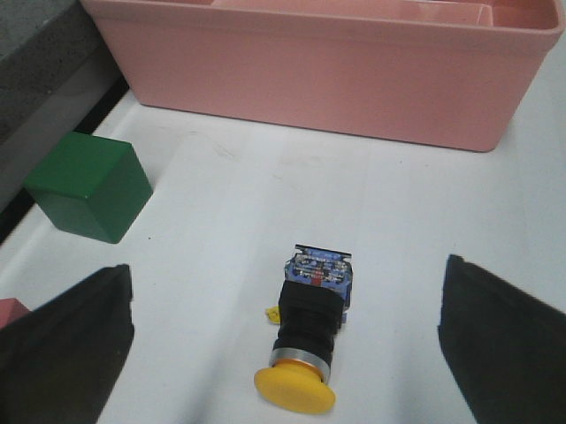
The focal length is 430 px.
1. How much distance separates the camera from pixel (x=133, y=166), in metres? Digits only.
0.284
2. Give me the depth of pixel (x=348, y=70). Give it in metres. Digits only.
0.285
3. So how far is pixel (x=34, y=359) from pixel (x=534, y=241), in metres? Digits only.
0.279
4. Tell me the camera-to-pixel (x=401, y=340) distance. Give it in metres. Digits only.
0.235
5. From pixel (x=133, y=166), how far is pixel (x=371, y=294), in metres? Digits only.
0.170
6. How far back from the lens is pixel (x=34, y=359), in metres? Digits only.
0.064
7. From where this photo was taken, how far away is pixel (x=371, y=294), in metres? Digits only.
0.253
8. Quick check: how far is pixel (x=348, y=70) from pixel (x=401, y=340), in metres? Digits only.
0.169
